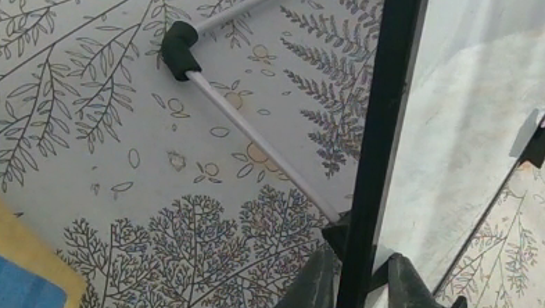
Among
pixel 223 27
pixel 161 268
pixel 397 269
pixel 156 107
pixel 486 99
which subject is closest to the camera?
pixel 397 269

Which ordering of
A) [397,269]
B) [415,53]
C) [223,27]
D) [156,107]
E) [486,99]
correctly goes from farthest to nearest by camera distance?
[223,27]
[156,107]
[486,99]
[397,269]
[415,53]

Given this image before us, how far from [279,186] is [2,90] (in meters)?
0.10

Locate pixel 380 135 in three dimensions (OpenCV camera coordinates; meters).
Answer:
(0.019, -0.003, 0.101)

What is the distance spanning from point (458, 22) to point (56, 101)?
151mm

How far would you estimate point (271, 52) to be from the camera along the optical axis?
0.28 metres

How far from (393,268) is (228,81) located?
0.15 m

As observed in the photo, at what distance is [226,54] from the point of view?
266mm

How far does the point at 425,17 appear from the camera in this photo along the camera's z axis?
0.09 meters

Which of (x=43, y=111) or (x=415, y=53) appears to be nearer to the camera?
(x=415, y=53)

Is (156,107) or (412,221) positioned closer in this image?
(412,221)

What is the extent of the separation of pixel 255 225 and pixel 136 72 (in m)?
0.07

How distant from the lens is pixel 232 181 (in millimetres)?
238

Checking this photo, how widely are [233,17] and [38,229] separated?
0.429ft

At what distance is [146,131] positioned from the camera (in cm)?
22.9

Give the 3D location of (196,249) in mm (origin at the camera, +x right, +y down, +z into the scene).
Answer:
(-26, 34, 217)

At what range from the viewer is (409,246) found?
0.506 feet

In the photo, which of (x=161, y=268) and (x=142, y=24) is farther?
(x=142, y=24)

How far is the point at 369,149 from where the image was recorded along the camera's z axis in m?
0.10

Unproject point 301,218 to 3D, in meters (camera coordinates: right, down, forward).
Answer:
(0.013, 0.027, 0.247)

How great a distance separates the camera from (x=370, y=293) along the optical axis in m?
0.13

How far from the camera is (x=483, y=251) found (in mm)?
299

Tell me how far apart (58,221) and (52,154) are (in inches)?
0.91
